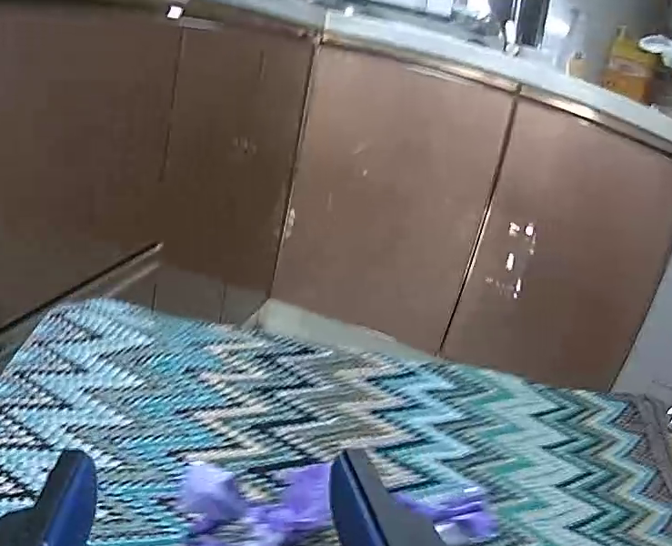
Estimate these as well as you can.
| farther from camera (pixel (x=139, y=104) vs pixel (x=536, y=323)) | Pixel (x=536, y=323). |
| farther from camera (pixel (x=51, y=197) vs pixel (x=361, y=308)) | Pixel (x=361, y=308). |
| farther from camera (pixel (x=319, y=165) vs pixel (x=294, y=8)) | Pixel (x=319, y=165). |
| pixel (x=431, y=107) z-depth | 1173 mm. |
